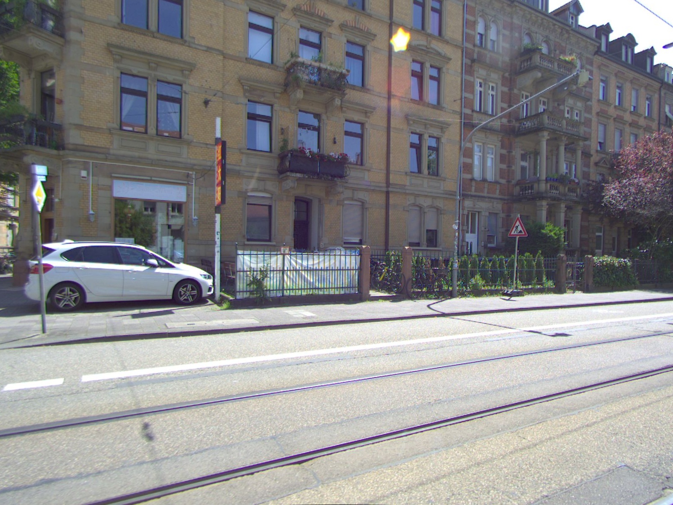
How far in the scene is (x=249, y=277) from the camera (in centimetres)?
1125

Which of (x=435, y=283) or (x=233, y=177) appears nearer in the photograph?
(x=435, y=283)

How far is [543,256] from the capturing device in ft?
69.2

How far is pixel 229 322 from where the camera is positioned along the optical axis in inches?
333

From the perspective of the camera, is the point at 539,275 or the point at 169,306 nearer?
the point at 169,306

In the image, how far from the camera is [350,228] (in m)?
19.9

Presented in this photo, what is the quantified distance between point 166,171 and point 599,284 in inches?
770

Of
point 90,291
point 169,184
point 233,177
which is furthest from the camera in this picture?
point 233,177

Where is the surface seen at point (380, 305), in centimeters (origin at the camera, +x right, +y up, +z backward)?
(121, -141, -1148)

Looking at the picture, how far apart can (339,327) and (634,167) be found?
26.9 metres

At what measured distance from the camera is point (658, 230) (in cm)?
2529

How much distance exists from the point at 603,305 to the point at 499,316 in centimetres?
536

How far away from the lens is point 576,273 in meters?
18.9

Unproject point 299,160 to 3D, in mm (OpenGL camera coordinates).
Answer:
(-1540, 3650, -17232)

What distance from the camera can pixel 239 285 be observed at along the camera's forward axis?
36.5ft

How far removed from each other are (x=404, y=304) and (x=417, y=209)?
1098 cm

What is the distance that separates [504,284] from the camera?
16.2 metres

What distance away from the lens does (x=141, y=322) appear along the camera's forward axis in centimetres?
810

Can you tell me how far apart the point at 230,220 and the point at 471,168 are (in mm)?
14210

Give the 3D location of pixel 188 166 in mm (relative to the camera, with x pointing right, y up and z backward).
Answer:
(-5625, 3128, -15842)

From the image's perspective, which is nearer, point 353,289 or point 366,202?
point 353,289

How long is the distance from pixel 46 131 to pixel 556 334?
1656 centimetres

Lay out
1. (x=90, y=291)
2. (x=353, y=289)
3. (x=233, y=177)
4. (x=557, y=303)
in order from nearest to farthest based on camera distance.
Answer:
(x=90, y=291) → (x=353, y=289) → (x=557, y=303) → (x=233, y=177)
